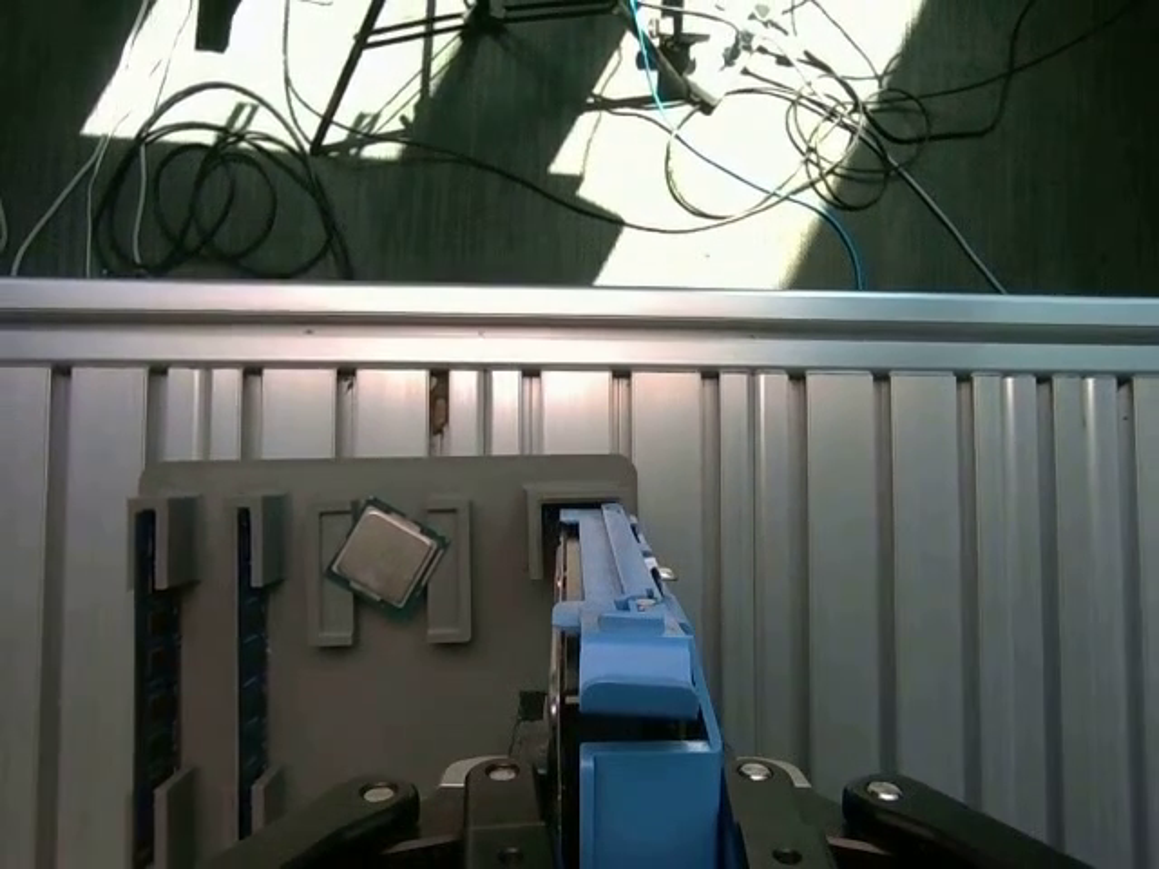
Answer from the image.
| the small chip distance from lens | 11.3 inches |
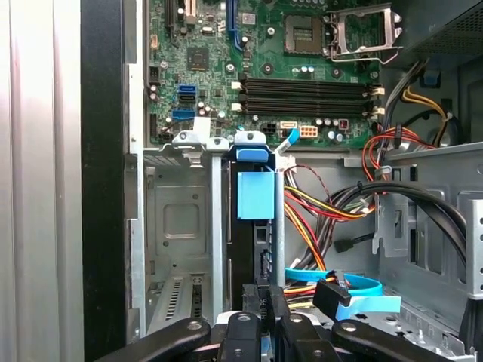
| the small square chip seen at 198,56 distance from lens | 11.7 inches |
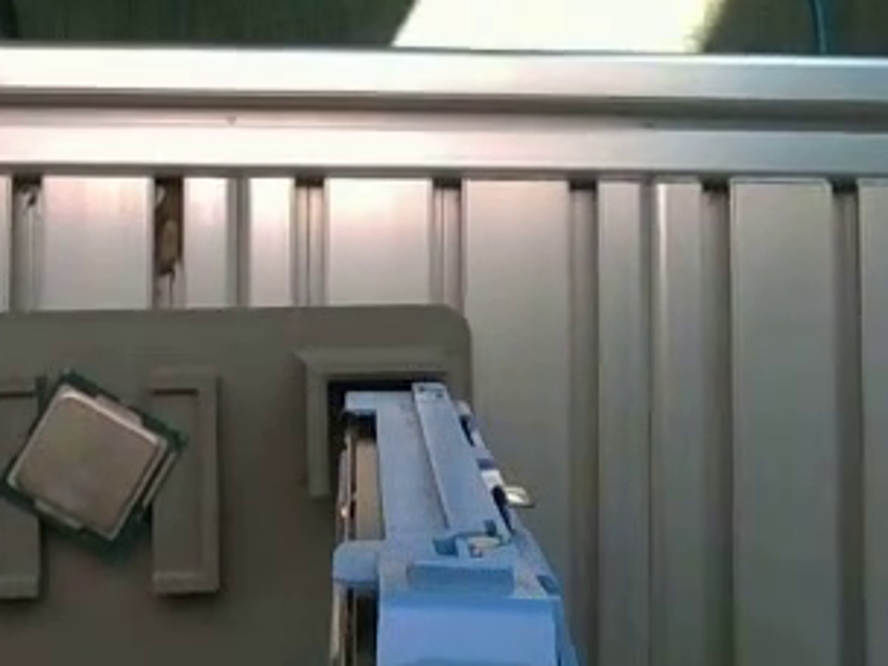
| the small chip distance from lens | 12.0 inches |
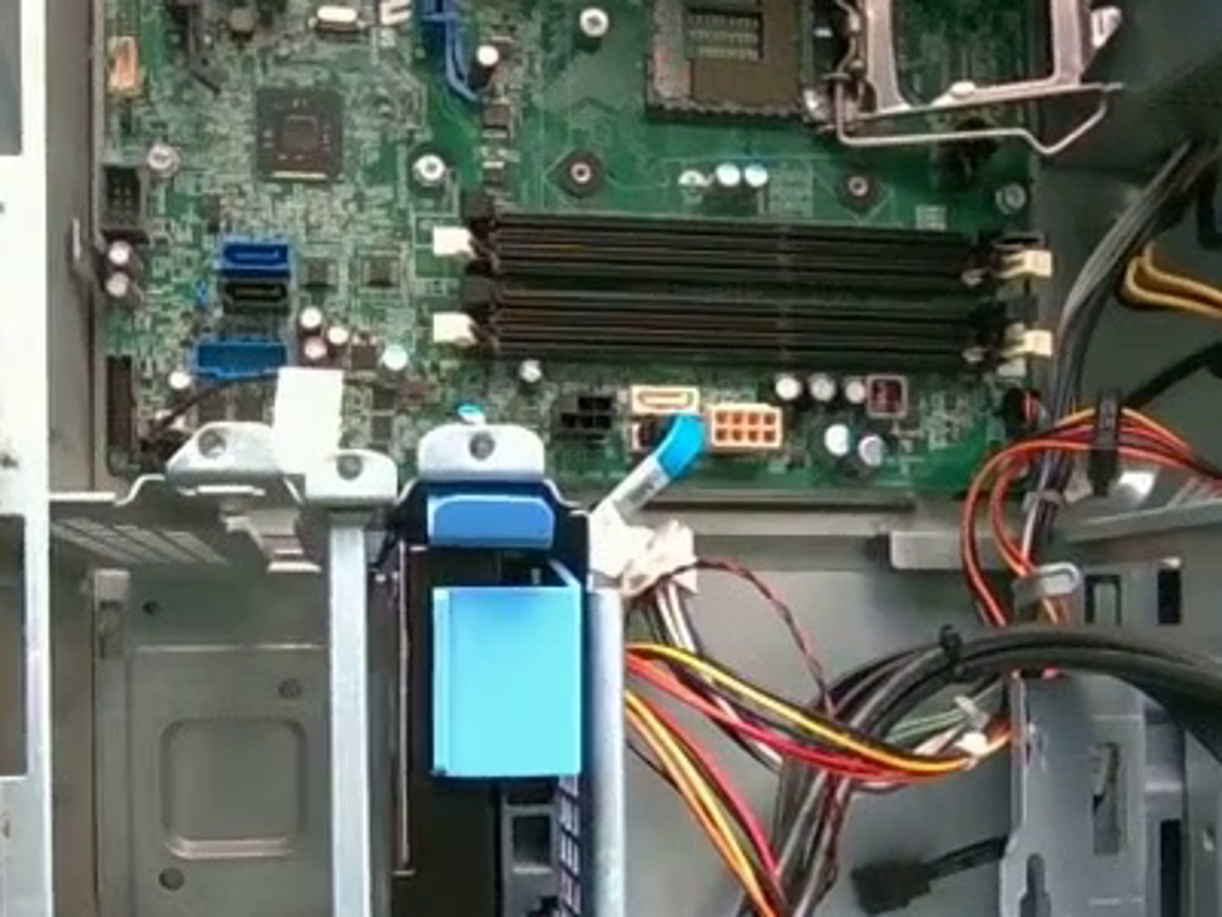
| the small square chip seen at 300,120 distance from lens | 11.8 inches |
